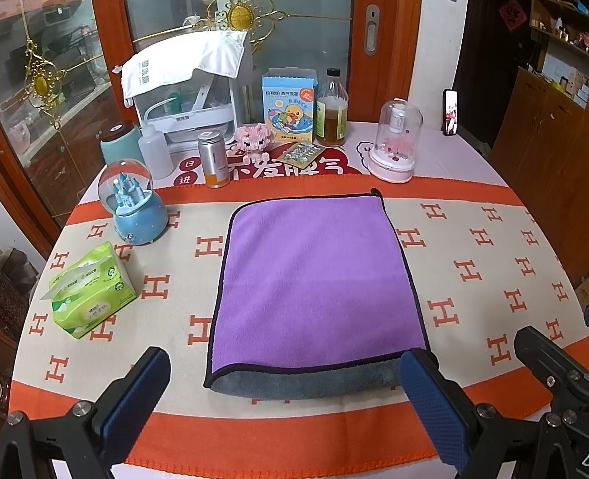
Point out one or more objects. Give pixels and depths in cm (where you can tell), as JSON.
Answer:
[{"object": "blue snow globe", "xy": [133, 209], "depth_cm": 40.7}, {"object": "purple towel", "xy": [310, 282], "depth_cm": 39.9}, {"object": "green tissue pack", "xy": [90, 289], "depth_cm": 31.8}, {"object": "glass dome", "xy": [397, 142]}, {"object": "phone", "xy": [450, 112], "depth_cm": 74.6}]

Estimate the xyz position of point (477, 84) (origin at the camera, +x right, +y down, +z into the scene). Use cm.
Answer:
(203.4, -179.9, 225.5)

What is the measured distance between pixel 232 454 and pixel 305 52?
93.4 centimetres

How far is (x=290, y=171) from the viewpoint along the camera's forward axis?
23.41 inches

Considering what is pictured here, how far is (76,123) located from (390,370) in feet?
6.61

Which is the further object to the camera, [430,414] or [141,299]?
[141,299]

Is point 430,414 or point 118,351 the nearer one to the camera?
point 430,414

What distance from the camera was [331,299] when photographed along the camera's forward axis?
38.0 cm

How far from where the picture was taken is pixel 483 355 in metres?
0.32

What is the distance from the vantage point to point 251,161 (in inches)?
24.42

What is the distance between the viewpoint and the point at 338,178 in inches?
22.80

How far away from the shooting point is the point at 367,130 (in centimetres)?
76.2

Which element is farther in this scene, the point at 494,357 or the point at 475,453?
the point at 494,357

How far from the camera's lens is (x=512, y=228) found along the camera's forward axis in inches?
19.84

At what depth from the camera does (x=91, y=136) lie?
1394 mm

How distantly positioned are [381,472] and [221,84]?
30.02 inches

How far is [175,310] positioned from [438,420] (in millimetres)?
374

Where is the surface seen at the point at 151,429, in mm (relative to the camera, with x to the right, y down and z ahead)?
(-176, 229, 251)
